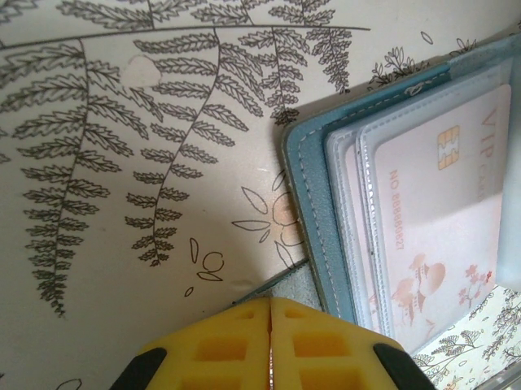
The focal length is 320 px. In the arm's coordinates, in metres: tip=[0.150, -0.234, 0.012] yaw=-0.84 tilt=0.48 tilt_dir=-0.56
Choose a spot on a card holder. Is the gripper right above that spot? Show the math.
Card holder: at (319, 144)
Going straight down, the gripper lands at: (267, 308)
Gap right in the image ≈ 0.012 m
Gap up in the image ≈ 0.050 m
Image right, in the arm's axes = (cos(yaw), sin(yaw)) = (cos(-0.84), sin(-0.84)) = (0.667, -0.745)
Image up, in the arm's axes = (-sin(yaw), cos(yaw)) = (0.745, 0.667)
Move = gap right × image right + gap up × image up = 0.012 × (0.667, -0.745) + 0.050 × (0.745, 0.667) = (0.045, 0.024) m
New position = tip + move = (0.150, -0.234) + (0.045, 0.024) = (0.195, -0.210) m
Distance to move = √(0.045² + 0.024²) = 0.051 m
Lined up (within 0.02 m)? 0.051 ≥ 0.02, so no
